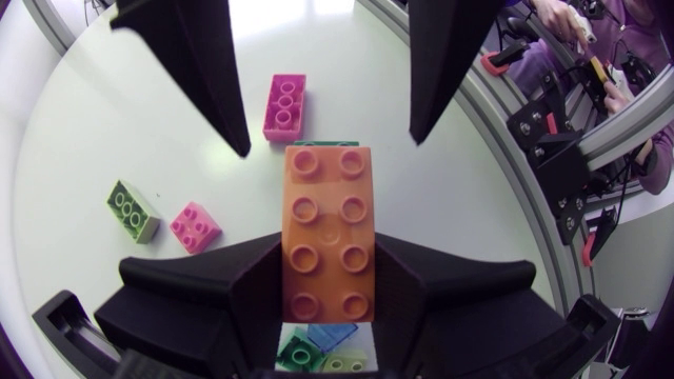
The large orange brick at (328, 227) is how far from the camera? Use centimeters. 7.6 cm
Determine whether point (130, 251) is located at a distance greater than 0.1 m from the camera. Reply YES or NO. YES
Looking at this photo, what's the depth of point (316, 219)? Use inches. 3.0 in
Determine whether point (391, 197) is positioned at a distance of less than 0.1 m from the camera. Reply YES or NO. NO
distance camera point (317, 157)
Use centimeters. 8.1 cm
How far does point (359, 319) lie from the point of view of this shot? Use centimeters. 6.6 cm
